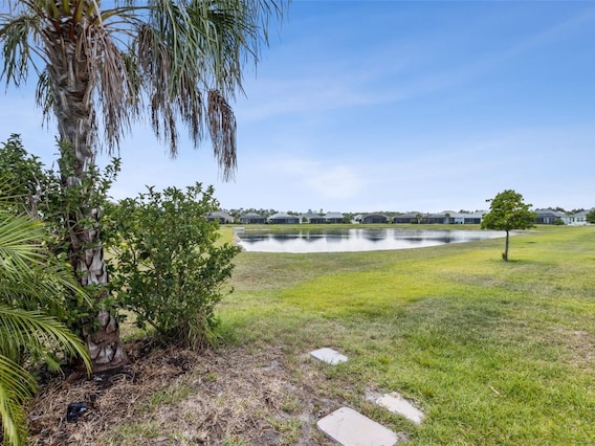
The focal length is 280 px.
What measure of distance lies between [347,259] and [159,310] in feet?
32.0

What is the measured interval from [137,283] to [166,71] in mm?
1904

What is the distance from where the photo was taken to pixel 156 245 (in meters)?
2.65

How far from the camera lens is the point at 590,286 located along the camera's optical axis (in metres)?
6.40

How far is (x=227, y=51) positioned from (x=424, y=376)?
3.69 m

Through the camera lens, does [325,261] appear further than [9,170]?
Yes

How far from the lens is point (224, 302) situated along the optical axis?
5548 millimetres

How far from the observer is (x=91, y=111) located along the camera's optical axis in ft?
8.27

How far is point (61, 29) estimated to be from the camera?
238 cm

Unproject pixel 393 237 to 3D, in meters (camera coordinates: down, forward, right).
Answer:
(1.49, 29.01, 9.96)

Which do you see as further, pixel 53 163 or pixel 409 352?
pixel 409 352

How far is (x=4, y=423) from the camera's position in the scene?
1.26 metres

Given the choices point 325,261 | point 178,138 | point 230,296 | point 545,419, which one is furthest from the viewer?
point 325,261

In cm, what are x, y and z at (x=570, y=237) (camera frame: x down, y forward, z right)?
(122, 2346, 2316)

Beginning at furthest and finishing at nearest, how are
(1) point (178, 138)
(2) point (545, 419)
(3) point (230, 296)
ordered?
(3) point (230, 296)
(1) point (178, 138)
(2) point (545, 419)

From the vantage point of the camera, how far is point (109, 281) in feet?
8.75

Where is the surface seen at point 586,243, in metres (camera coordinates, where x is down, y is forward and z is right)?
(1.31, 17.51, 18.30)

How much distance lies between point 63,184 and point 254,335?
2600 mm

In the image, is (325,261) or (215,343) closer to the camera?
(215,343)

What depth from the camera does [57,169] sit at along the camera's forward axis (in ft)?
7.67

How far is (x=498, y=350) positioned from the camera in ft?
10.8

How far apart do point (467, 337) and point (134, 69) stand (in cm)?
518

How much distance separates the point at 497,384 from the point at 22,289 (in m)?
3.76
